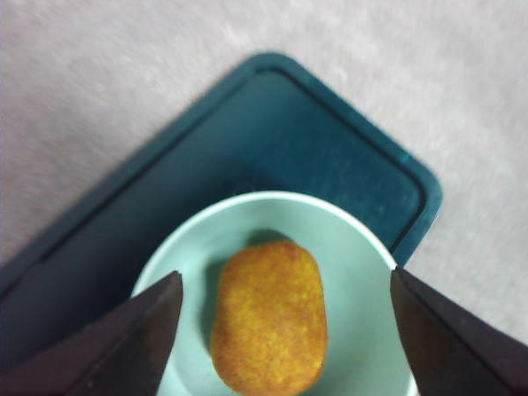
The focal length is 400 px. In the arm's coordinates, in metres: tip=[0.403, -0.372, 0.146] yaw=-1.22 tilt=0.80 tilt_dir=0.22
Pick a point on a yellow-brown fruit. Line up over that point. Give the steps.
Yellow-brown fruit: at (270, 317)
Where the gripper would land: (271, 310)
Error right in the image ≈ 0.000 m
Error up in the image ≈ -0.003 m
Image right, in the arm's axes = (cos(yaw), sin(yaw)) = (cos(-1.22), sin(-1.22)) = (0.344, -0.939)
Image up, in the arm's axes = (-sin(yaw), cos(yaw)) = (0.939, 0.344)
Move = error right × image right + error up × image up = 0.000 × (0.344, -0.939) + (-0.003) × (0.939, 0.344) = (-0.003, -0.001) m
New position = tip + move = (0.403, -0.372) + (-0.003, -0.001) = (0.400, -0.373) m
Length of the move = √((-0.003)² + (-0.001)²) = 0.003 m
Lined up to begin with (within 0.02 m)? 0.003 < 0.02, so yes
